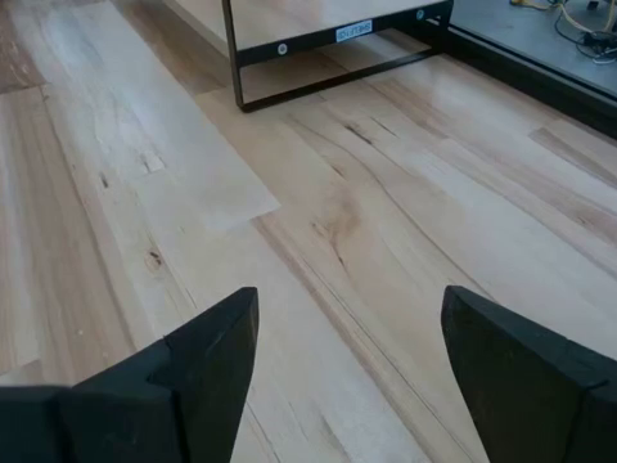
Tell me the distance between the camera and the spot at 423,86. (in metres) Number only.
0.337
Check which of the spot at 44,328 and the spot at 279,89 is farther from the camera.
spot at 279,89
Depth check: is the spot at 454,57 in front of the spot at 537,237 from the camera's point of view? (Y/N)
N.
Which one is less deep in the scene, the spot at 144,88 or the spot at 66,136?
spot at 66,136
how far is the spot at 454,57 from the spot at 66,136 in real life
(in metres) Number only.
0.325
